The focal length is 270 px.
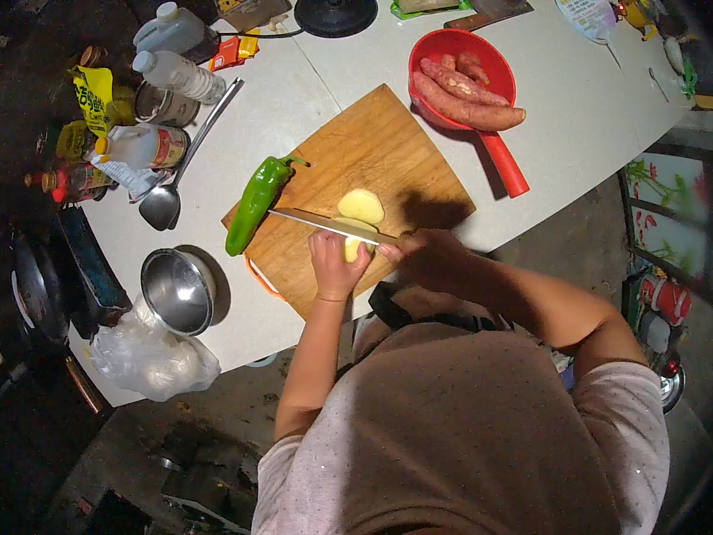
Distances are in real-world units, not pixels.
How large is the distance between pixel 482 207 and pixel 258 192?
40.1cm

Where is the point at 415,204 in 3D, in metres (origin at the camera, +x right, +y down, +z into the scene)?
(0.103, -0.108, 0.456)

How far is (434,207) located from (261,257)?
332 millimetres

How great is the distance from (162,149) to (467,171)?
1.823ft

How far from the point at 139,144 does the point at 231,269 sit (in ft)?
1.028

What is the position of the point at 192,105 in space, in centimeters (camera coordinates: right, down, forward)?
(-31.3, -31.1, 38.6)

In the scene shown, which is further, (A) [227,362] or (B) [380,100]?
(A) [227,362]

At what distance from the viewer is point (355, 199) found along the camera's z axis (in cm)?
44.1

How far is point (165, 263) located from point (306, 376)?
42.2cm

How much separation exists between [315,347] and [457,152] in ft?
1.365

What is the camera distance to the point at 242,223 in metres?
0.443

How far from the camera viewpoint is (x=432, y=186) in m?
0.441

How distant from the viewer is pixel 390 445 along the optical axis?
0.581 feet

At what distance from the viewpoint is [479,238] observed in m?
0.485

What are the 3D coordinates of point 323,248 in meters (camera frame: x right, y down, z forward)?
(-0.048, -0.027, 0.391)

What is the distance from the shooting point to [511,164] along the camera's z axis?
1.117ft

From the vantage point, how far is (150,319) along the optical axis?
48.4 centimetres

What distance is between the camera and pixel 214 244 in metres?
0.504

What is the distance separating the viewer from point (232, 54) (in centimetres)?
36.7
